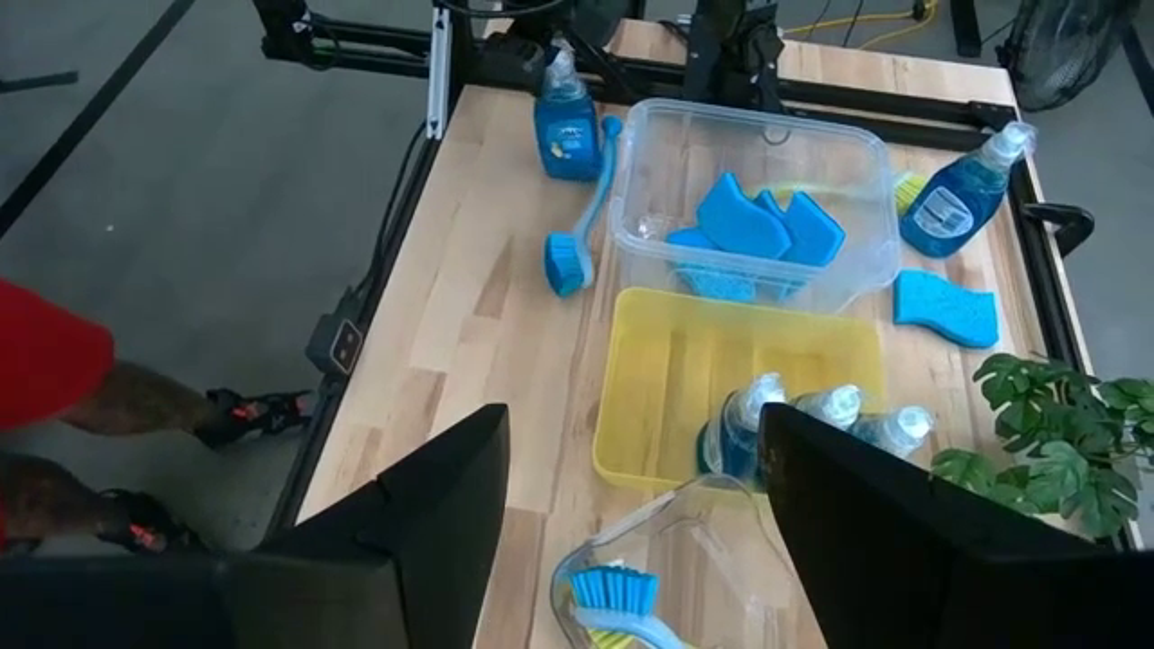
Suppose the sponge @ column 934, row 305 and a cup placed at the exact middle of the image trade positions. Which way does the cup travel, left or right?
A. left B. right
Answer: B.
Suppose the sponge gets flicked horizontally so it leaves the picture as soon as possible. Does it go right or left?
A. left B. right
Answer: B.
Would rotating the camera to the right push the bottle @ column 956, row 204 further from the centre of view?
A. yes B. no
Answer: B.
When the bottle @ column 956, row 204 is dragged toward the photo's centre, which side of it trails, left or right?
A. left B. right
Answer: B.
